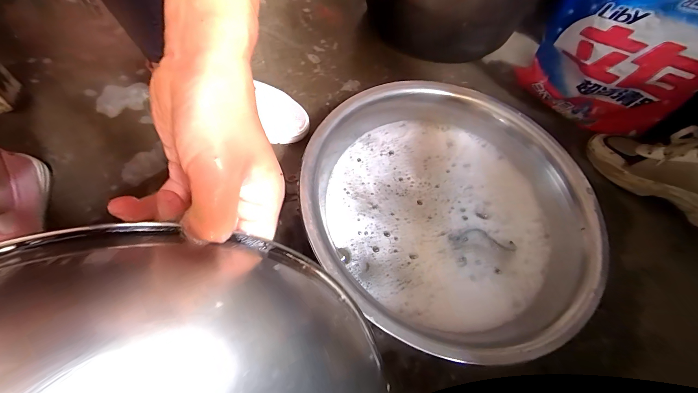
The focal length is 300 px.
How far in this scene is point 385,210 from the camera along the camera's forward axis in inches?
15.00

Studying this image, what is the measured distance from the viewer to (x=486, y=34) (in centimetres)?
53.0

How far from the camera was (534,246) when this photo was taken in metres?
0.380

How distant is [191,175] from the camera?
145 mm

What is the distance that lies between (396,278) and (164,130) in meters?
0.266

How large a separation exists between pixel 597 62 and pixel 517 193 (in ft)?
0.836

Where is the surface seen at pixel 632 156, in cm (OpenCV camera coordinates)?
(45.1, -6.4, 48.3)

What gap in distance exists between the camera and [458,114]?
18.31 inches

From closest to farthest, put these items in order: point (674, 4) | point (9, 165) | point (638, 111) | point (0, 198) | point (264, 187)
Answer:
point (264, 187)
point (0, 198)
point (9, 165)
point (674, 4)
point (638, 111)

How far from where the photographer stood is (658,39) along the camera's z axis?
423 mm

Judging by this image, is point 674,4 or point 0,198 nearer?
point 0,198

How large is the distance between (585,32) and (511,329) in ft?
1.493

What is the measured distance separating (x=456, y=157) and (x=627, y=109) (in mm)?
341

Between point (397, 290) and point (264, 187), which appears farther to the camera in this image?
point (397, 290)

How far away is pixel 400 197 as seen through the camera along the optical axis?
0.394 meters

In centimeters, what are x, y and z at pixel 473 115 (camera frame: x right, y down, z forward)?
(18.7, -12.2, 45.7)

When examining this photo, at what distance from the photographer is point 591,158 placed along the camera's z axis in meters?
0.530

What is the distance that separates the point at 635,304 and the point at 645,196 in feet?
0.578

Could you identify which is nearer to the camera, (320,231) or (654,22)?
(320,231)

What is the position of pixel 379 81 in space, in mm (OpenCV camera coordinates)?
(61, -229, 607)

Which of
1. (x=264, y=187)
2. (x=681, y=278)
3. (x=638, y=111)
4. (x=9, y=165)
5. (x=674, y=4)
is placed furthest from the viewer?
(x=638, y=111)

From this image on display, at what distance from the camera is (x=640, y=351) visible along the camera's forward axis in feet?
1.291

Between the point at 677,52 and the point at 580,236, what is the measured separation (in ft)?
0.985
